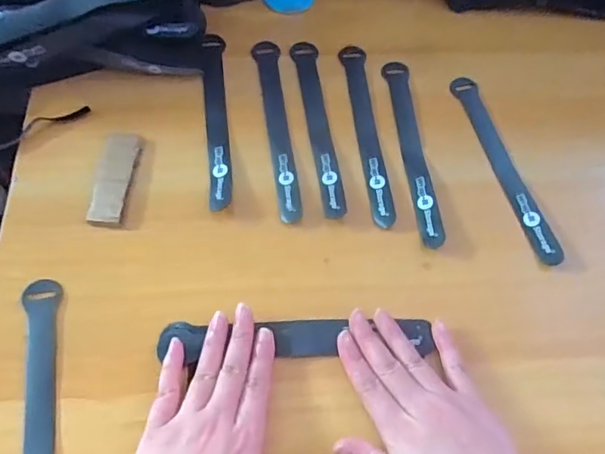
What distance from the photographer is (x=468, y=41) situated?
0.52m

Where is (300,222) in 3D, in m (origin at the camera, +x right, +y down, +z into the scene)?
(-0.001, -0.004, 0.408)

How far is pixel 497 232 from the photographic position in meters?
0.40

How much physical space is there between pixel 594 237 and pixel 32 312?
0.45m

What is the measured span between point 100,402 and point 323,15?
17.30 inches

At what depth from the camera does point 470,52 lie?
0.51m

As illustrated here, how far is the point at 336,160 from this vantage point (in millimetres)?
435

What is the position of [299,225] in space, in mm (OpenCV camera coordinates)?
(-2, -1, 407)

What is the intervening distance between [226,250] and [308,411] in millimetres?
140

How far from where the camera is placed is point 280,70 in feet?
1.62

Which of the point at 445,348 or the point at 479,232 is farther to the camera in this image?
the point at 479,232

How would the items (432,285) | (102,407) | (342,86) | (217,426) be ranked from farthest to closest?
(342,86)
(432,285)
(102,407)
(217,426)

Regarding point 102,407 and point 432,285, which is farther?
point 432,285

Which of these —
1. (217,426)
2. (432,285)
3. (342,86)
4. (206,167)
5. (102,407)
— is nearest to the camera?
(217,426)

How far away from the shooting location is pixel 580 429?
336mm

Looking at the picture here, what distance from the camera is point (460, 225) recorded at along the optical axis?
15.86 inches

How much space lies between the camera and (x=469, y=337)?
0.36 meters

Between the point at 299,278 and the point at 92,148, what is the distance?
0.22 m

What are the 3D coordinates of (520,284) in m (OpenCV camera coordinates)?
(0.172, 0.045, 0.377)

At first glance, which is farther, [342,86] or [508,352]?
[342,86]

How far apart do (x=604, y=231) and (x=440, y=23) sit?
28.4 cm

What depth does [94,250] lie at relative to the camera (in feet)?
1.29

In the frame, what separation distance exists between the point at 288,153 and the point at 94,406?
25.0 cm
